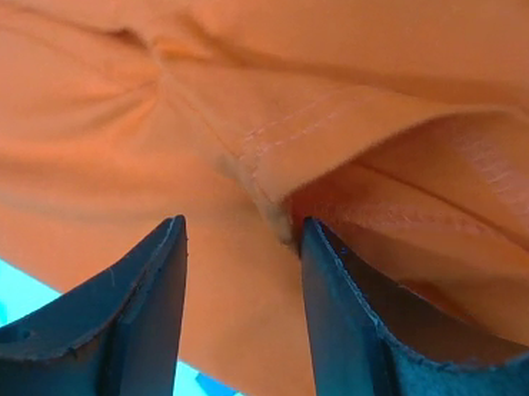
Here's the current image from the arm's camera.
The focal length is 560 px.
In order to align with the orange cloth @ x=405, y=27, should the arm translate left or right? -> right
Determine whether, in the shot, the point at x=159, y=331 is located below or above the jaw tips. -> below
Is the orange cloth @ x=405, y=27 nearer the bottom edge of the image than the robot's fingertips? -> no
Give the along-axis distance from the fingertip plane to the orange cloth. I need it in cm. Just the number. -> 3.4
